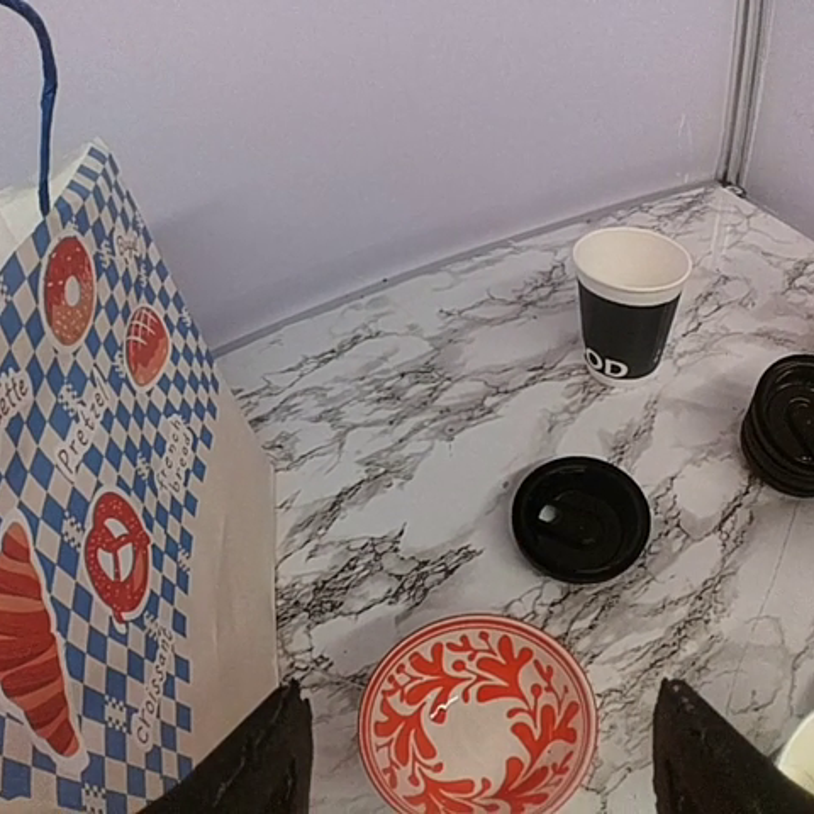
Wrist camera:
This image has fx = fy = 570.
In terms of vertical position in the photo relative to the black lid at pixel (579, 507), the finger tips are further down.
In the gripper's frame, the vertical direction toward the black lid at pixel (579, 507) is down.
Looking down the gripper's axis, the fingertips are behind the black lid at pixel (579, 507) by 25.2 cm.
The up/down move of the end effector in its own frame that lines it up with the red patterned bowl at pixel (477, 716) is 18.1 cm down.
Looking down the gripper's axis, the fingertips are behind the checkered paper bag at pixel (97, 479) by 10.5 cm.
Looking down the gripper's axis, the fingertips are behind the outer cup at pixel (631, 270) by 36.4 cm.
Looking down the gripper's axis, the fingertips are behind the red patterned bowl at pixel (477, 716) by 13.0 cm.
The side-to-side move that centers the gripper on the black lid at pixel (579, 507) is 6.7 cm right.
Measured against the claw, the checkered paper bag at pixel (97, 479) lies left.
